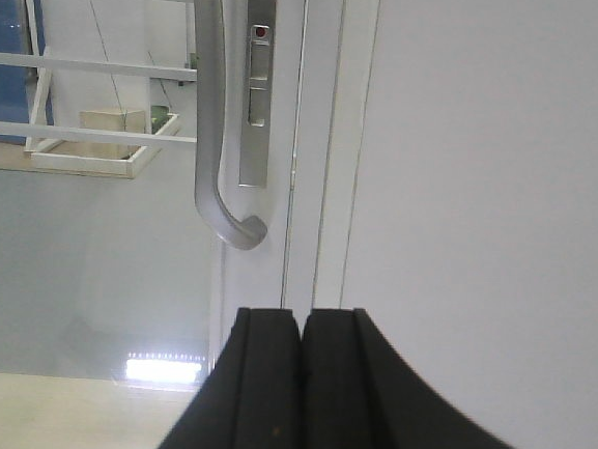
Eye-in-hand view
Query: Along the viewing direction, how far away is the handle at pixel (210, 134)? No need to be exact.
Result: About 17 in
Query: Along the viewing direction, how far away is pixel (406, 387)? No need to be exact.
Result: About 3 in
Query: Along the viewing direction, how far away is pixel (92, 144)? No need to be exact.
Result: About 20 in
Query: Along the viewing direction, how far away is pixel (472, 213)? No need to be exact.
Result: About 22 in
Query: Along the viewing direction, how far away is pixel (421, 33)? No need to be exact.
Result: About 19 in
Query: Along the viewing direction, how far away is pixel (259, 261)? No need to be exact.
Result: About 22 in
